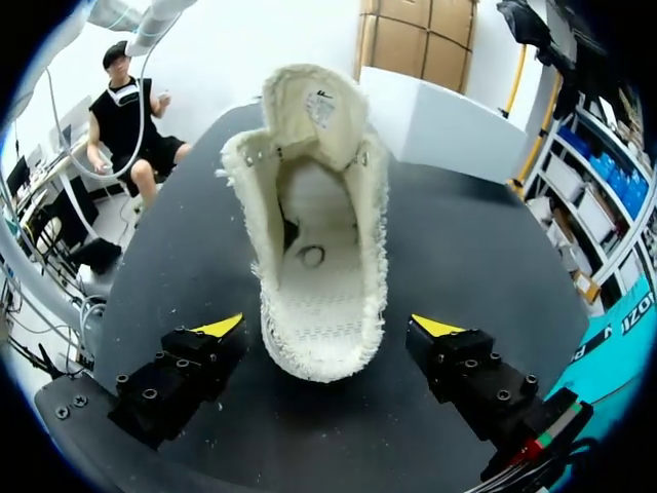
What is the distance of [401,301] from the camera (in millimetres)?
166

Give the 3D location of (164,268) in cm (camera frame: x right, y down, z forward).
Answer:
(-15.1, 2.2, 15.8)

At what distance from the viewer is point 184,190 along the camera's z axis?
9.21 inches

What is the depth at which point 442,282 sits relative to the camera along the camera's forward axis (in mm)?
181

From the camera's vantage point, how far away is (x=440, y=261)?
19.8 centimetres

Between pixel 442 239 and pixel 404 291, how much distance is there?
90 millimetres

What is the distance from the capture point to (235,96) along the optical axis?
1110mm

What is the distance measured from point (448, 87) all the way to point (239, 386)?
5.675ft

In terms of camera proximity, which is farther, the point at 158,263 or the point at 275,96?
the point at 158,263

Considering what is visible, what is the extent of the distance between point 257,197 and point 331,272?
0.257ft

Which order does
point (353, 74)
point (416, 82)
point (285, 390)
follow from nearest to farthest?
point (285, 390) < point (416, 82) < point (353, 74)

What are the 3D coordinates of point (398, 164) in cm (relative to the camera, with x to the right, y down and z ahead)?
(11.2, -12.8, 32.4)

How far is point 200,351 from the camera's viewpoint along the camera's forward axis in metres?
0.063

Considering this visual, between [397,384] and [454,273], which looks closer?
[397,384]

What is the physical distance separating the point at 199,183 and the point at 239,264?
156mm

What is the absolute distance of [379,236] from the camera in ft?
0.389

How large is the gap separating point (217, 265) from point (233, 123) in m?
0.405

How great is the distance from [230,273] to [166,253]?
0.078m

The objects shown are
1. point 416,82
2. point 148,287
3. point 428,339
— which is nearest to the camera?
point 428,339

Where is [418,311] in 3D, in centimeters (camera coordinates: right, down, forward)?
(7.2, 5.4, 15.9)

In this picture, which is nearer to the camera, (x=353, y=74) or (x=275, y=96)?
(x=275, y=96)

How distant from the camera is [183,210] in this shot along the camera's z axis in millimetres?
210

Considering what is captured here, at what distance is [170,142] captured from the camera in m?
0.886
